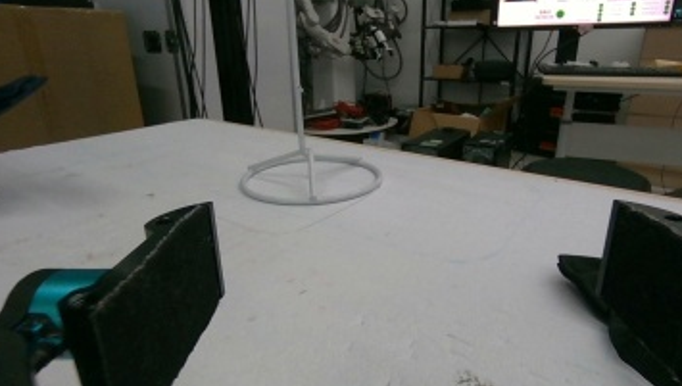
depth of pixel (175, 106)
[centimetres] 206.7 cm
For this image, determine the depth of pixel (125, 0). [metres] 1.978 m
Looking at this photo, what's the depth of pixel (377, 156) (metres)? 0.491 m
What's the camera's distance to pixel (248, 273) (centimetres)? 25.8 cm
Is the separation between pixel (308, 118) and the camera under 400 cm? yes
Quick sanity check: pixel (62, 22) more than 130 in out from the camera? no
